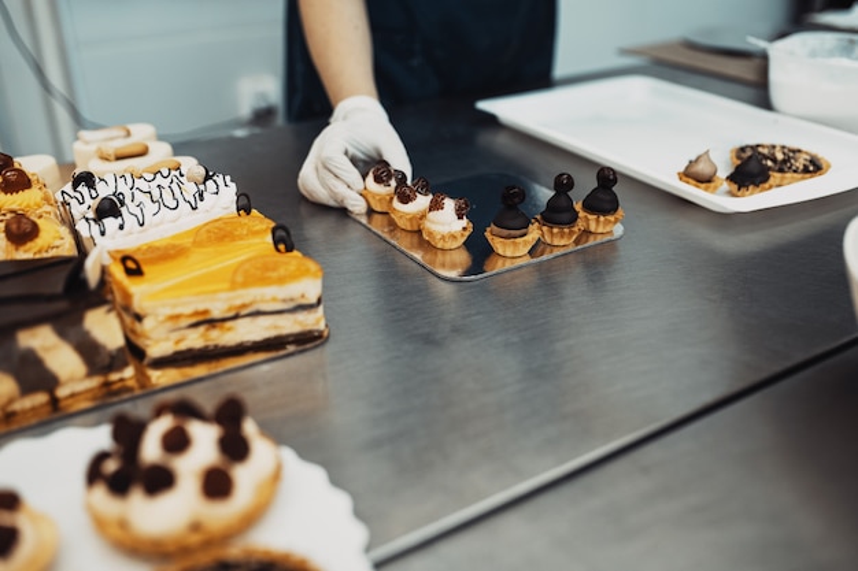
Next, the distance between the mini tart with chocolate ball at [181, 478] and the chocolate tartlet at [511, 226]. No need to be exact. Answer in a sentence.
The vector from the mini tart with chocolate ball at [181, 478] to the chocolate tartlet at [511, 226] has a length of 39 centimetres.
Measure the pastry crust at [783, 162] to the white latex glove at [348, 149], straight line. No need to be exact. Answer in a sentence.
The estimated distance from the white latex glove at [348, 149] to the pastry crust at [783, 162] is 42 centimetres.
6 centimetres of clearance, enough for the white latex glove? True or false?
false
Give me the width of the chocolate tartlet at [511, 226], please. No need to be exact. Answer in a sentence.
The span of the chocolate tartlet at [511, 226] from edge to edge is 4 centimetres.
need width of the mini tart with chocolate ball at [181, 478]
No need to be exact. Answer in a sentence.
The mini tart with chocolate ball at [181, 478] measures 9 centimetres across.
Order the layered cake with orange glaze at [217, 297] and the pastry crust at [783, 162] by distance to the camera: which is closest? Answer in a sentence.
Of the layered cake with orange glaze at [217, 297] and the pastry crust at [783, 162], the one in front from the camera's view is the layered cake with orange glaze.
